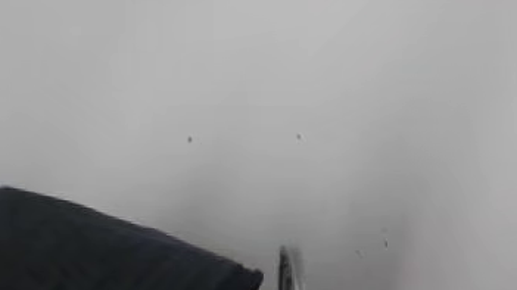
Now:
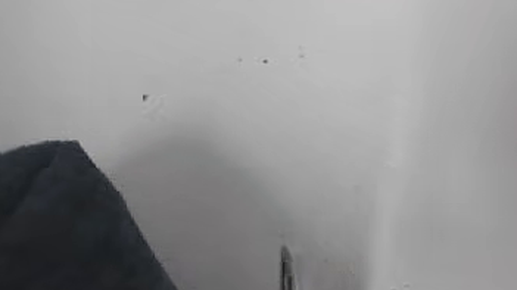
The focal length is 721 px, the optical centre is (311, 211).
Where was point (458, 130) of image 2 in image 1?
[459, 226]
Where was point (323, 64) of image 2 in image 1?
[360, 151]
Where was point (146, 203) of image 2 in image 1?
[192, 228]
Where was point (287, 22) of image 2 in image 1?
[336, 112]
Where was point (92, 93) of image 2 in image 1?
[158, 126]
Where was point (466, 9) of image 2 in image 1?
[476, 138]
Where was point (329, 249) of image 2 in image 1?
out of view
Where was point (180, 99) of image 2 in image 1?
[236, 150]
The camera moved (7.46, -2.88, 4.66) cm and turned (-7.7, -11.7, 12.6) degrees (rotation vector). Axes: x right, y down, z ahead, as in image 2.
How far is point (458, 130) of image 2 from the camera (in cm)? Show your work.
Same point in image 1: (459, 226)
Lens distortion: small
Without the rotation = (459, 226) rotated by (7.7, 11.7, -12.6) degrees = (611, 75)
Parallax in x = 611 - 458 = 153 px
Pixels from centre = 611 - 311 = 300 px
Depth = (focal length * move right - pixels from centre * move ahead) / parallax = (721 * 7.46 - 300 * 4.66) / 153 = (5378.66 - 1398) / 153 = 3980.66 / 153 = 26.0 cm
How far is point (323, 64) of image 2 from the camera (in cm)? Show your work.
Same point in image 1: (360, 151)
Lens distortion: small
Without the rotation = (360, 151) rotated by (7.7, 11.7, -12.6) degrees = (487, 22)
Parallax in x = 487 - 323 = 164 px
Pixels from centre = 487 - 311 = 176 px
Depth = (focal length * move right - pixels from centre * move ahead) / parallax = (721 * 7.46 - 176 * 4.66) / 164 = (5378.66 - 820.16) / 164 = 4558.5 / 164 = 27.8 cm
